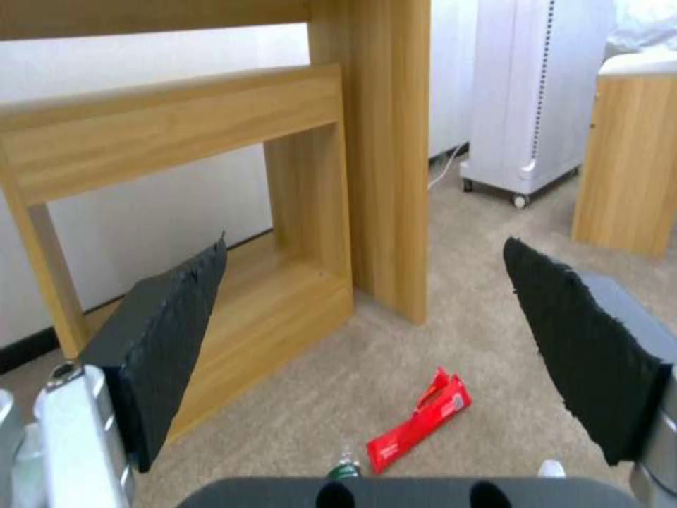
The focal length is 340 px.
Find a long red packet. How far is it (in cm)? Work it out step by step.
Location: (419, 423)
Endpoints: (367, 452), (462, 381)
Span in the image = √((462 - 367)² + (452 - 381)²) = 119 px
True span ≈ 21.4 cm
Distance from the camera = focal length × true span / span in the image = 340 × 21.4 / 119 = 61.1 cm
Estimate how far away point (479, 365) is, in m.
0.727
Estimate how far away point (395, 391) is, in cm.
70.2
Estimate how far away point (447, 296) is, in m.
0.933
